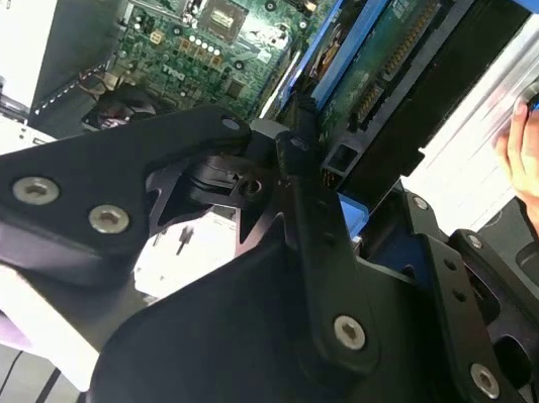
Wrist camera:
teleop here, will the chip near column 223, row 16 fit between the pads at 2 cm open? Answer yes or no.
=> No.
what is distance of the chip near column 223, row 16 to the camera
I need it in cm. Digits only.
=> 41.8
